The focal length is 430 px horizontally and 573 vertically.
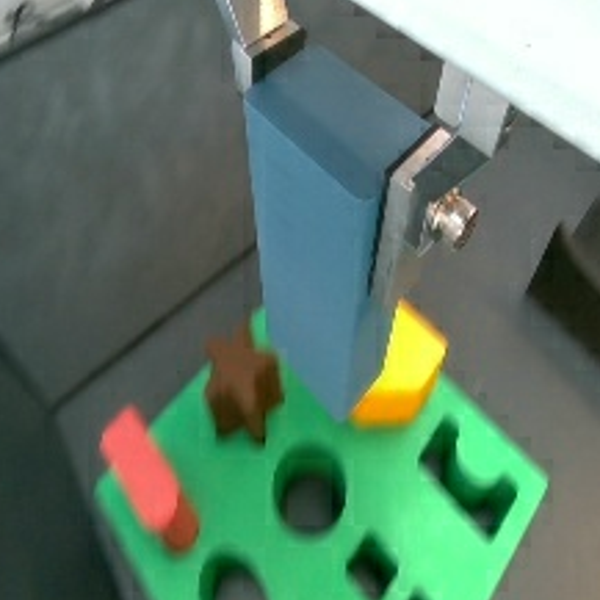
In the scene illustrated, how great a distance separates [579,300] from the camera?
1.251 feet

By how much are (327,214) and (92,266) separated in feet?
1.103

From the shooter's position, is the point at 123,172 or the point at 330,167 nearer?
the point at 330,167

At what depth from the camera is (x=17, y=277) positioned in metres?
0.372

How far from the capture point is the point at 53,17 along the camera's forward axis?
28.25 inches

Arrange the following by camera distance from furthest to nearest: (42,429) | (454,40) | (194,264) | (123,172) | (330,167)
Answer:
(194,264), (123,172), (42,429), (330,167), (454,40)

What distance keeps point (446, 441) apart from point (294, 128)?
10.75 inches

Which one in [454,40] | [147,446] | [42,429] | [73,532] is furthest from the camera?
[42,429]

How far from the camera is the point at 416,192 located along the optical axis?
0.107 m

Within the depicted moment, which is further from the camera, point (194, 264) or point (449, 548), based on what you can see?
point (194, 264)

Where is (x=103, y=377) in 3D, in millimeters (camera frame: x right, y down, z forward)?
(-186, 55, 410)

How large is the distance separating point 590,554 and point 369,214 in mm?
330

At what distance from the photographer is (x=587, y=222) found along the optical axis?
0.440 m

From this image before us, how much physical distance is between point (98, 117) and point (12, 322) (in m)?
0.154

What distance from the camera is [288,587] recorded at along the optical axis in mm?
277

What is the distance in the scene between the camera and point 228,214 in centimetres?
45.0

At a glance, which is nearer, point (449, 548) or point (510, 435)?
point (449, 548)

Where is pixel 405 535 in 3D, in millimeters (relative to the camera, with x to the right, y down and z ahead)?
(70, 118, 288)

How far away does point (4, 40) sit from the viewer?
69.6 cm

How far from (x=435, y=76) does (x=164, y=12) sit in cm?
33.1

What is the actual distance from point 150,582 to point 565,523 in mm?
309

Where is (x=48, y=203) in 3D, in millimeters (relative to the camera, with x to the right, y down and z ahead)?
(-220, -64, 377)

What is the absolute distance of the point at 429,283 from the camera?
44.0cm
